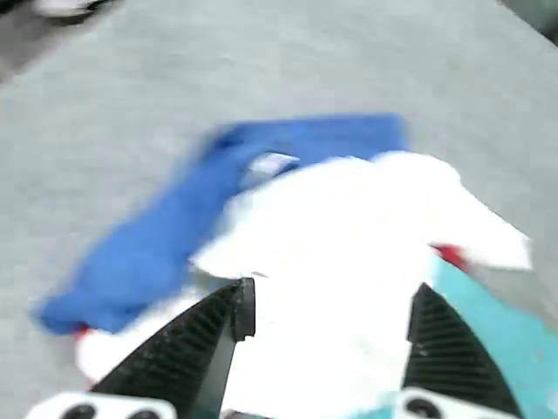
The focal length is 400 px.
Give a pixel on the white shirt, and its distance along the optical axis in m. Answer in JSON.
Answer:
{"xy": [349, 226], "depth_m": 0.295}

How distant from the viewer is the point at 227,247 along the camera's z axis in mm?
291

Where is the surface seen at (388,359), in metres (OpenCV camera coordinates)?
(0.083, 0.107, 0.279)

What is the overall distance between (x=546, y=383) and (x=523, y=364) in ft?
0.07

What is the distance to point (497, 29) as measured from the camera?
38.1 centimetres

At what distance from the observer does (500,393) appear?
78 millimetres

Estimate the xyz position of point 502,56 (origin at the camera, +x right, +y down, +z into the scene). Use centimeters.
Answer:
(21.9, -14.0, 37.4)

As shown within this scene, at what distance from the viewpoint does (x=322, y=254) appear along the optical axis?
0.953ft

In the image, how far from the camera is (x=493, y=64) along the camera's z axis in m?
0.37

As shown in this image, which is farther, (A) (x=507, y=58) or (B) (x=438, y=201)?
(A) (x=507, y=58)

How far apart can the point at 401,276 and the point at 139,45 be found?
11.13 inches

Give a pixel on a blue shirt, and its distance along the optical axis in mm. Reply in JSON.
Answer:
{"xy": [173, 236], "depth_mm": 289}

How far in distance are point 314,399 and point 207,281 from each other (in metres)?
0.11

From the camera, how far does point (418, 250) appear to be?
0.967ft

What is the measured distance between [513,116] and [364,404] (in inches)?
11.00

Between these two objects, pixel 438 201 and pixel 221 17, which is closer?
pixel 438 201

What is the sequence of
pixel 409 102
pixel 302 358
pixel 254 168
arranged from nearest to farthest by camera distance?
pixel 302 358 < pixel 254 168 < pixel 409 102

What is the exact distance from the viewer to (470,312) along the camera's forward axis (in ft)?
0.95

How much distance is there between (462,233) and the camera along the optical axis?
300 mm
